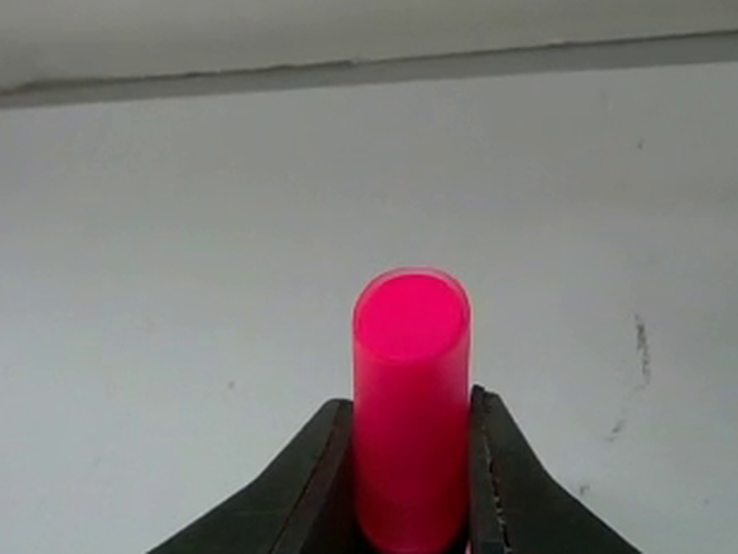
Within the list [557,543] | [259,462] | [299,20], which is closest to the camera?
[557,543]

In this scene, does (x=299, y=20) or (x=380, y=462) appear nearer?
(x=380, y=462)

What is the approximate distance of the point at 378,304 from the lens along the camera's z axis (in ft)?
0.410

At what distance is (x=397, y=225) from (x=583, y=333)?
0.111 metres

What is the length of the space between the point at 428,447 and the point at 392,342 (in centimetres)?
1.5

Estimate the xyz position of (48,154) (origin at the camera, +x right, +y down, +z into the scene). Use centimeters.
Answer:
(-20.6, -7.9, 63.0)

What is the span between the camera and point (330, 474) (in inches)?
4.25

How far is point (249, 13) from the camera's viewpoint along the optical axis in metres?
0.511

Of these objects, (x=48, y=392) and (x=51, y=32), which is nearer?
(x=48, y=392)

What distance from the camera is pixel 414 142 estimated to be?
1.396 ft

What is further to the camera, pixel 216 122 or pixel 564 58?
pixel 216 122

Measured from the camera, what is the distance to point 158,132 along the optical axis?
562mm

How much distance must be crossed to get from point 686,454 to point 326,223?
20.8 cm

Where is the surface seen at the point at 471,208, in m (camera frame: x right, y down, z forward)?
(0.042, -0.027, 0.382)

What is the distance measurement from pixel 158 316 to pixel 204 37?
180mm

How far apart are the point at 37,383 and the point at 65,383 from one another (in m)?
0.023

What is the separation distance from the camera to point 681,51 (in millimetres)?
368

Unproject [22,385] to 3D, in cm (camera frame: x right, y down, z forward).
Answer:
(-17.8, 5.6, 50.3)

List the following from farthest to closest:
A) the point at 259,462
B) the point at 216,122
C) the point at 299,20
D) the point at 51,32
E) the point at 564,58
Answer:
the point at 51,32 → the point at 216,122 → the point at 299,20 → the point at 564,58 → the point at 259,462

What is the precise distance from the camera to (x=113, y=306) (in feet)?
1.614

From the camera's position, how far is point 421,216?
1.301ft

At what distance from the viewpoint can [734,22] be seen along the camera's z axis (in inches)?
14.26

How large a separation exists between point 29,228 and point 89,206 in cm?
5.3
